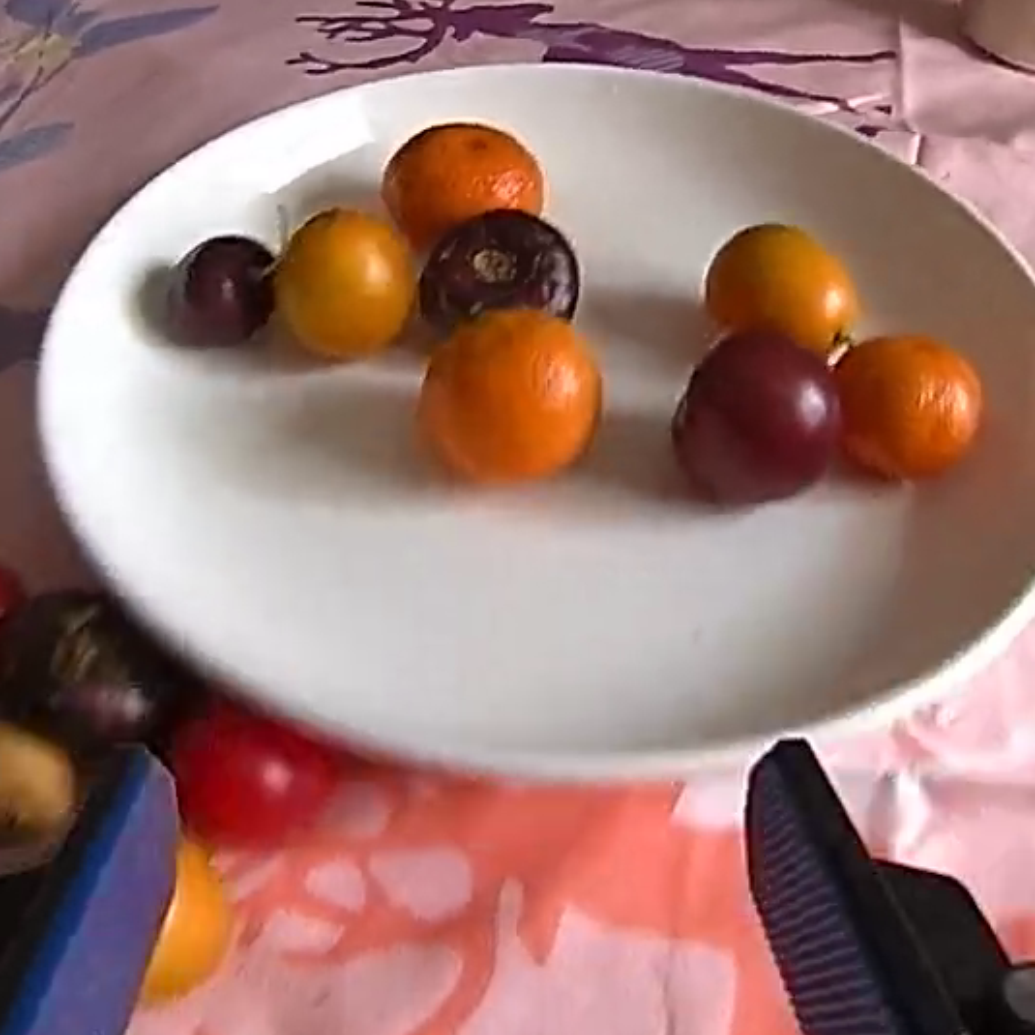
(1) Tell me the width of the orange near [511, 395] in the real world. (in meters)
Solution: About 0.040 m, judging by the image.
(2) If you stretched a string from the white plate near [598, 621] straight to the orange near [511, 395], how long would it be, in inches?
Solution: I get 2.1 in.
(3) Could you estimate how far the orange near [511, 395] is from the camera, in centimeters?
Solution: Depth: 25.7 cm.
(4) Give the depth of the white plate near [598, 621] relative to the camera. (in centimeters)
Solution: 25.3 cm from the camera.
